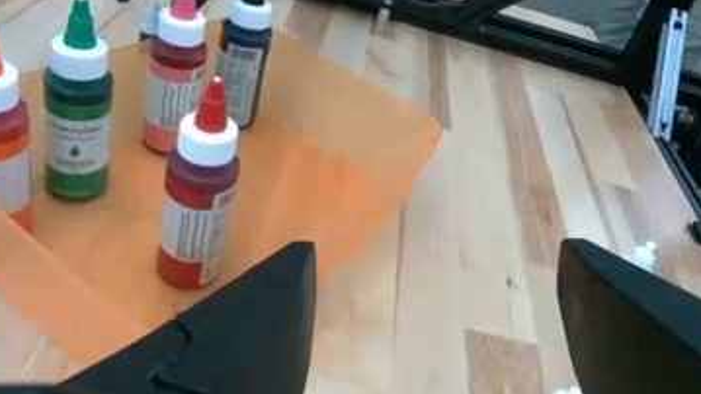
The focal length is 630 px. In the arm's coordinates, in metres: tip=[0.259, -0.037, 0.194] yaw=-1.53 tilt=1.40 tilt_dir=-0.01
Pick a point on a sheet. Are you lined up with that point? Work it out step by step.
Sheet: at (319, 192)
Going straight down, the gripper lands: below the image
Error right in the image ≈ -0.006 m
Error up in the image ≈ 0.292 m
Image right, in the arm's axes = (cos(yaw), sin(yaw)) = (cos(-1.53), sin(-1.53)) = (0.041, -0.999)
Image up, in the arm's axes = (-sin(yaw), cos(yaw)) = (0.999, 0.041)
Move = error right · image right + error up · image up = -0.006 · (0.041, -0.999) + 0.292 · (0.999, 0.041) = (0.291, 0.018) m
Goal = tip + move = (0.259, -0.037) + (0.291, 0.018) = (0.550, -0.019) m
Distance to move = √(0.291² + 0.018²) = 0.292 m
Lined up (within 0.02 m)? 0.292 ≥ 0.02, so no
